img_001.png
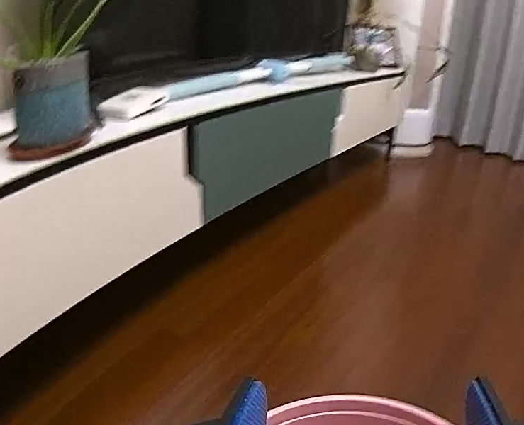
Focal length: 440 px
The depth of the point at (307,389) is 28 inches.
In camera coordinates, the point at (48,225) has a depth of 23 inches.
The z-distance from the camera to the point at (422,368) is 29 inches.
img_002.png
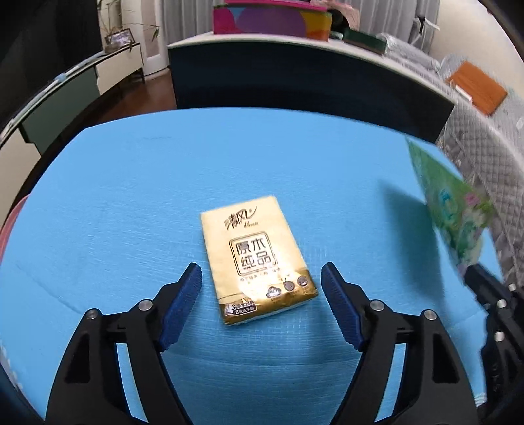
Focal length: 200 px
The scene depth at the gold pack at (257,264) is 4 inches.
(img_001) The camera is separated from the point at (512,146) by 79 inches.
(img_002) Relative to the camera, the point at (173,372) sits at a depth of 3 inches.
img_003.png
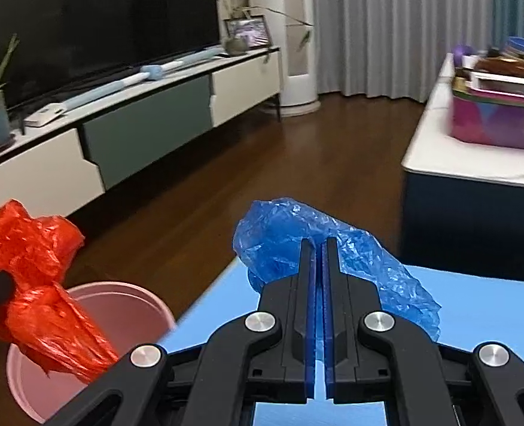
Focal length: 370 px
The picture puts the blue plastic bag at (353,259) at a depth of 5 inches.
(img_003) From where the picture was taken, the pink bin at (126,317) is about 20 inches away.
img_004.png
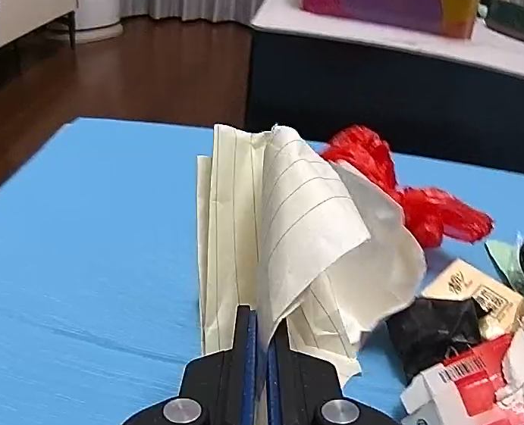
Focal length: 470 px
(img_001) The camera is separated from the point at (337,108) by 49 inches.
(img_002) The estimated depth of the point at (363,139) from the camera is 9 inches.
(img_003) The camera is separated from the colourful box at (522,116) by 16 inches.
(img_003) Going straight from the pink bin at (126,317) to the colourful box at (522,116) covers 26 inches.
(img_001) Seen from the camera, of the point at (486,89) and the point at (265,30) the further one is the point at (486,89).
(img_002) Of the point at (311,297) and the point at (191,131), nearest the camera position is the point at (311,297).
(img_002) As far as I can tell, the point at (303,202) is 7 inches from the camera.
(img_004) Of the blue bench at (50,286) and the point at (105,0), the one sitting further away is the point at (105,0).
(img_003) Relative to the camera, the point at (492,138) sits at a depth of 18 inches.
